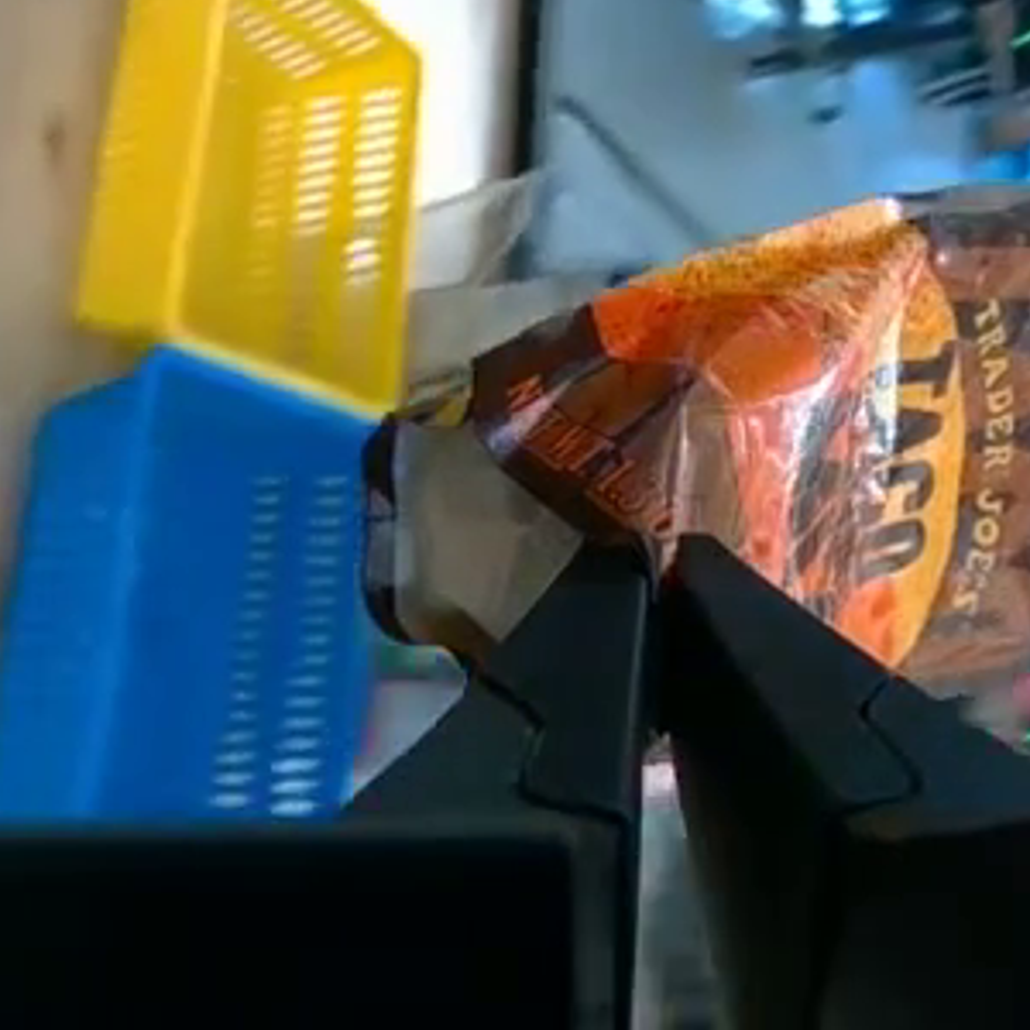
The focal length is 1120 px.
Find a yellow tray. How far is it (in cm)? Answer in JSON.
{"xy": [248, 235], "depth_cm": 42.7}
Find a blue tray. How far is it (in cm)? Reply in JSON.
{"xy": [180, 667], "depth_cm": 38.1}
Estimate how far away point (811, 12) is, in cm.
360.1
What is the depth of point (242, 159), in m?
0.430
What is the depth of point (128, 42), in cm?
36.8
